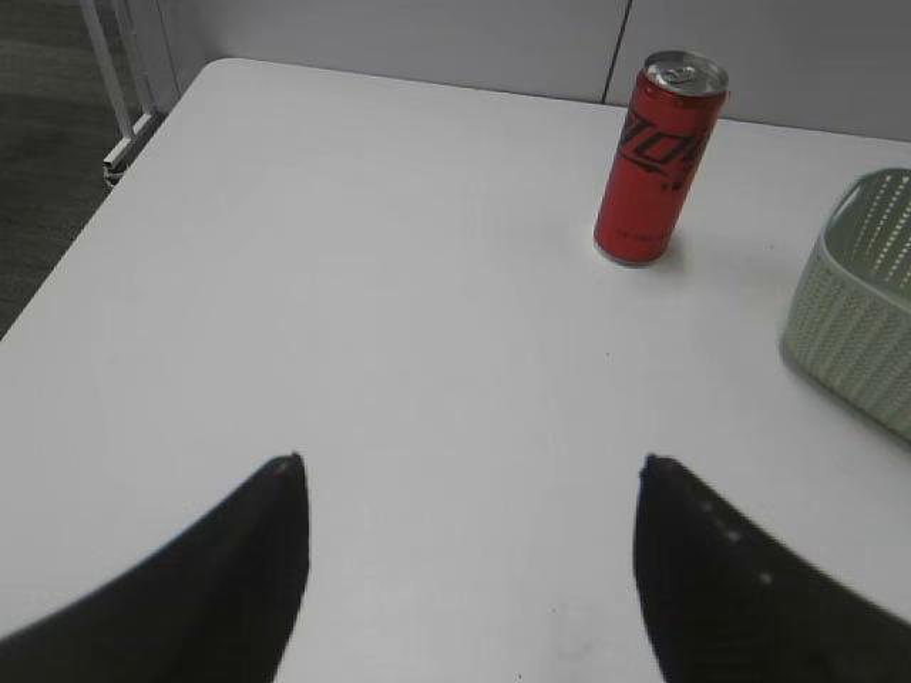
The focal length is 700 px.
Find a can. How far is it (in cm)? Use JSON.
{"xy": [662, 158], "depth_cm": 46.1}
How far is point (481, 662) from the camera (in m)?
0.33
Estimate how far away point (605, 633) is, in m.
0.34
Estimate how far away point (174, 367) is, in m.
0.44
